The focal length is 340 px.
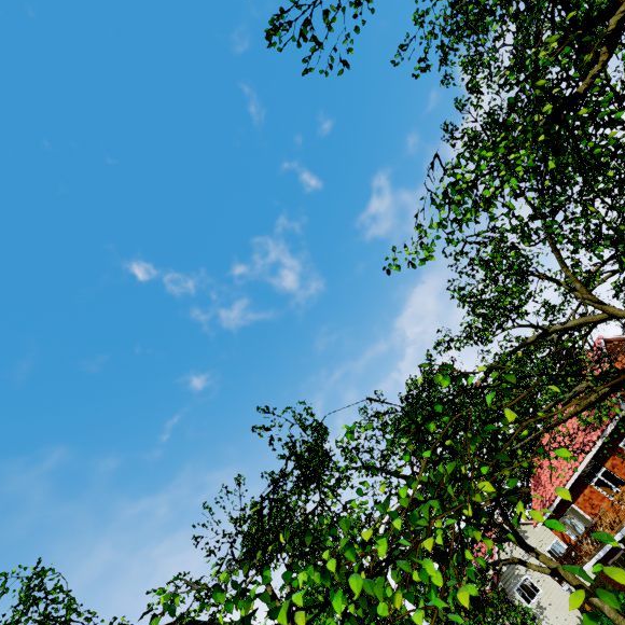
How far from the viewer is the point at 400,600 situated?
2.14m

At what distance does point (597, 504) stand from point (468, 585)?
26.5 metres

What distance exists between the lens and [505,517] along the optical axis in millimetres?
15920

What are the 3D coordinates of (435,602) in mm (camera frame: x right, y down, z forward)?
(723, 1700, 2078)

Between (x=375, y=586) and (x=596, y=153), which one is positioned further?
(x=596, y=153)

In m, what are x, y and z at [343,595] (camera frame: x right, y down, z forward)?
(0.20, 1.87, 2.34)

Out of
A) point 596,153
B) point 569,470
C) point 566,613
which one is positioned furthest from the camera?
point 566,613

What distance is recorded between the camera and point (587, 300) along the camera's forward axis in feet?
41.9

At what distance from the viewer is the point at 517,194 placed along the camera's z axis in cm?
555

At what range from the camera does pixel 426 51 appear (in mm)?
9942

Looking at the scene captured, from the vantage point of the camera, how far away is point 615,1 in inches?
183

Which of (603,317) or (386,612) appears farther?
(603,317)

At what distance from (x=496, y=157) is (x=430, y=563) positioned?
219 inches

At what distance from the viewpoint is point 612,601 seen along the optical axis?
189 centimetres

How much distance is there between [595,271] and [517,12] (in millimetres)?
9017

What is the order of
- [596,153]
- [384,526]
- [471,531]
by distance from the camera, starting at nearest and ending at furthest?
[471,531], [596,153], [384,526]

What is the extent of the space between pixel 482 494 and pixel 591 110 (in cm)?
581

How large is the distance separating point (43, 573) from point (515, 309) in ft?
53.2

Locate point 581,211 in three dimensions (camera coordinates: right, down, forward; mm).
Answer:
(4711, -1780, 6033)

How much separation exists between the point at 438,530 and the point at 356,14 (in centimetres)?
792

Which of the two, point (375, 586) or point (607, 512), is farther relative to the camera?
point (607, 512)

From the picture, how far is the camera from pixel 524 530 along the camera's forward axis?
110ft

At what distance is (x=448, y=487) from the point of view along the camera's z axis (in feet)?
9.31
